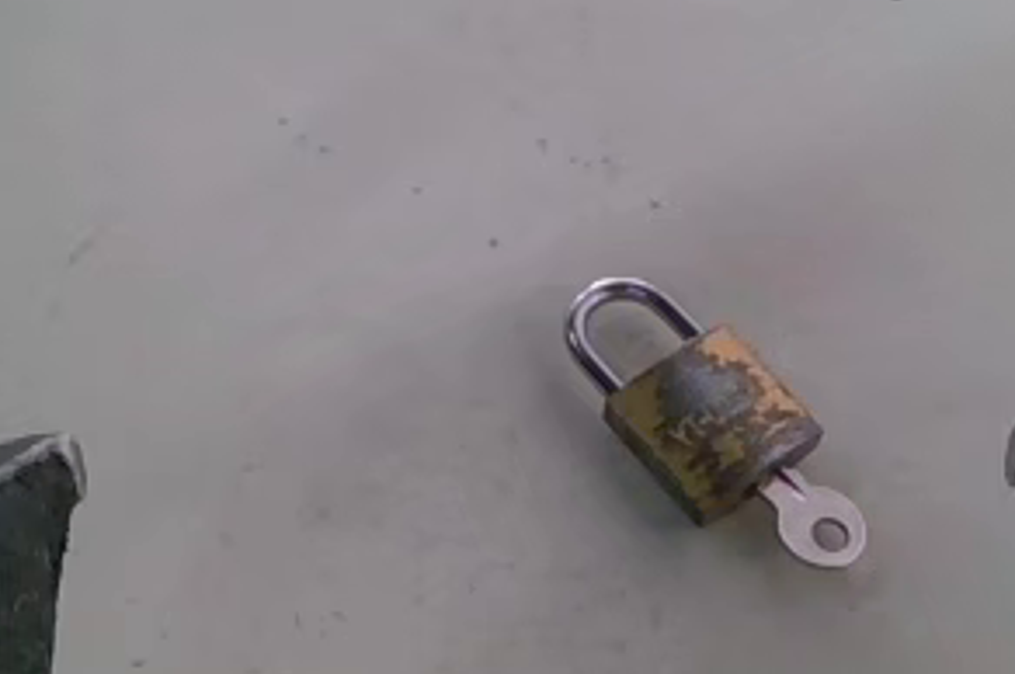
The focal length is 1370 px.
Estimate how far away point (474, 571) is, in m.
0.204
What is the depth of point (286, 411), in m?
0.220
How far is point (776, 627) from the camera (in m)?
0.195
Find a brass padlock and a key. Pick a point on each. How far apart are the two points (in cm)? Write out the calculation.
Brass padlock: pixel (700, 418), depth ≈ 20.3 cm
Key: pixel (818, 529), depth ≈ 20.2 cm
Gap across the image ≈ 2.4 cm
Depth gap = 20.3 - 20.2 = 0.1 cm
Total distance = √(gap across the image² + depth gap²) = √(2.4² + 0.1²) = 2.4 cm
